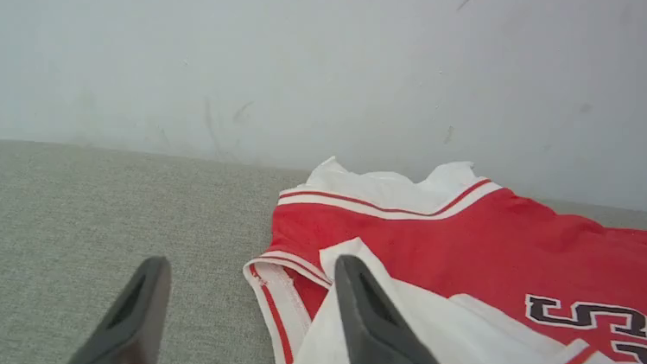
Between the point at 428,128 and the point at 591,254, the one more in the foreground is the point at 591,254.
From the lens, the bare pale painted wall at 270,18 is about 427mm away.
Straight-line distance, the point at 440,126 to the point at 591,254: 223mm.
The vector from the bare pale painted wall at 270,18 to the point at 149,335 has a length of 397mm.
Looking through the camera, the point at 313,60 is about 450mm away.
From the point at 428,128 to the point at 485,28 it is 111mm.
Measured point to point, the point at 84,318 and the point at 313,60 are 336mm apart.
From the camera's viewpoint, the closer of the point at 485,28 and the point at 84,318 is the point at 84,318.
